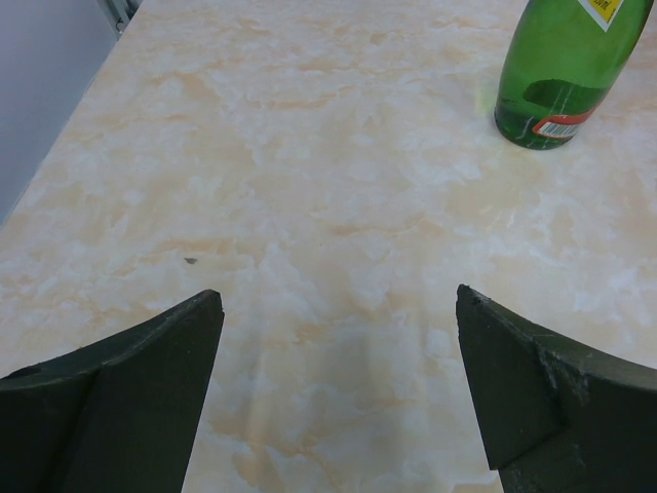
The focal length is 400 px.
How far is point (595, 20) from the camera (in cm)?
21.0
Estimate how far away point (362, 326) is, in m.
0.229
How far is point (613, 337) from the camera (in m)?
0.217
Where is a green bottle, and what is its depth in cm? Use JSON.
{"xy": [571, 48], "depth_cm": 22.4}
